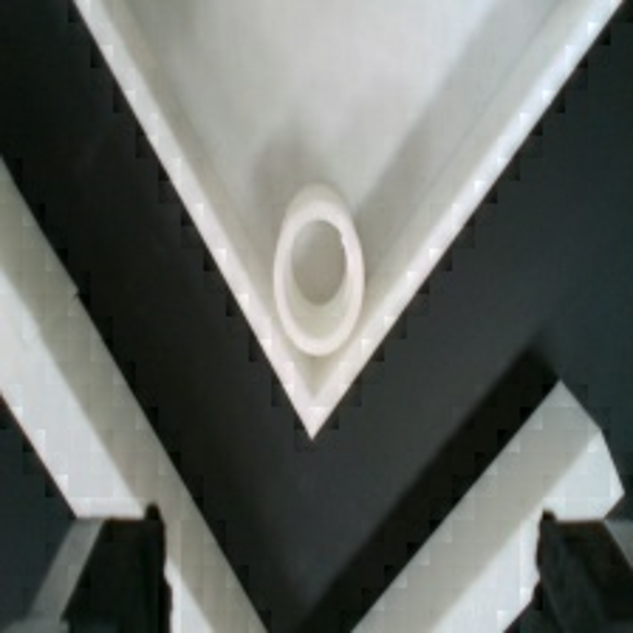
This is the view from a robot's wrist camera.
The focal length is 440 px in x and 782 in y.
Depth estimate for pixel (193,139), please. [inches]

I'd estimate 6.8 inches.

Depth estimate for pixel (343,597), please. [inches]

I'd estimate 8.5 inches.

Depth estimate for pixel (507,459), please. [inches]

I'd estimate 7.9 inches.

